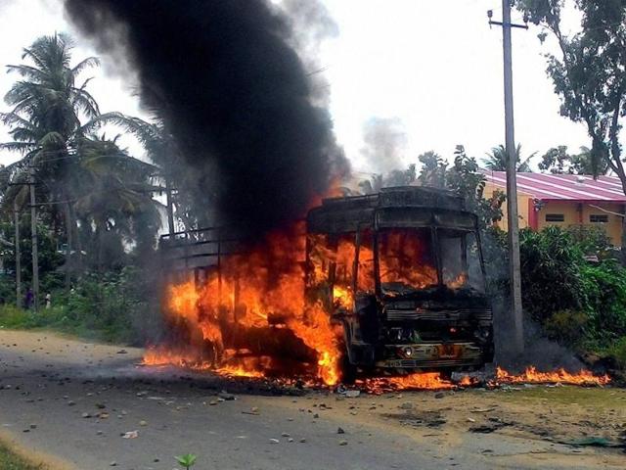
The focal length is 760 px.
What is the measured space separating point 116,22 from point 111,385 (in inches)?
243

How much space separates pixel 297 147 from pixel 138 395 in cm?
558

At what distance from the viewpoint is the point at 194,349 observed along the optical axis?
14328mm

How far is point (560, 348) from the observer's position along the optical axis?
42.0 ft

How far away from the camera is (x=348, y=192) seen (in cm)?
1403

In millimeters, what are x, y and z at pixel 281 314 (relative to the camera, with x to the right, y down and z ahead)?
(-490, 1228, 11672)

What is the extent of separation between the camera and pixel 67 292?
32281 mm

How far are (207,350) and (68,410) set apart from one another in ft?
16.0

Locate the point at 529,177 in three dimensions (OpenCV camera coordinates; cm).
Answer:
(998, -264, 3491)

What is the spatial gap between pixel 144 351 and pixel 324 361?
26.1 ft

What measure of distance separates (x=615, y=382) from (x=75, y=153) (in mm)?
24853

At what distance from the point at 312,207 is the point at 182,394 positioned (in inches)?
163

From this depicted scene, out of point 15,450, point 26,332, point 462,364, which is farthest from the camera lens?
point 26,332

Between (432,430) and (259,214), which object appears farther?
(259,214)

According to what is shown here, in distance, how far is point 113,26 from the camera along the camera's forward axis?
43.0ft

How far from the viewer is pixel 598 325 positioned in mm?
14672

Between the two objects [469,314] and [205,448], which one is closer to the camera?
[205,448]

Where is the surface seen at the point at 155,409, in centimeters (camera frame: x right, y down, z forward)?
(-186, 205, 891)

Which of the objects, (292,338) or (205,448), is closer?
(205,448)

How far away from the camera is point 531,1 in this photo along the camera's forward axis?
18.5m

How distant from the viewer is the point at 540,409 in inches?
352

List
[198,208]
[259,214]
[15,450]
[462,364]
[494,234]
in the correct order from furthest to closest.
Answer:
[198,208] > [494,234] > [259,214] > [462,364] > [15,450]

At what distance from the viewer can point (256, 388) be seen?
10.7 metres
